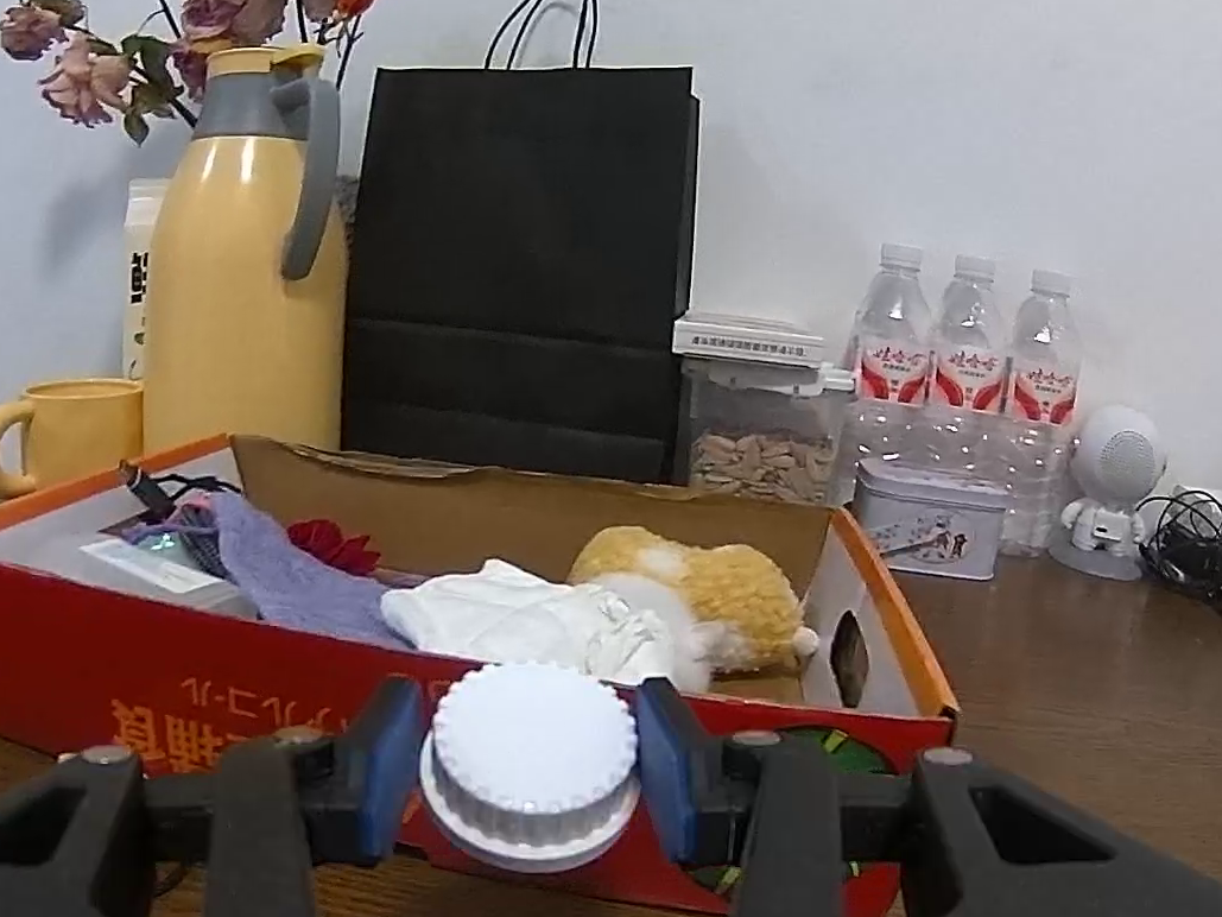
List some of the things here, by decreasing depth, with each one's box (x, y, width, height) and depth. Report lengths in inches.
black paper bag: [343, 67, 354, 414], 24.3 in
clear plastic bottle: [929, 255, 78, 158], 23.8 in
dried pink rose: [40, 36, 91, 90], 21.6 in
yellow thermos jug: [143, 45, 204, 406], 20.4 in
yellow plush toy: [569, 526, 249, 149], 14.0 in
purple cloth: [210, 492, 203, 159], 12.4 in
white cloth: [381, 559, 323, 131], 11.6 in

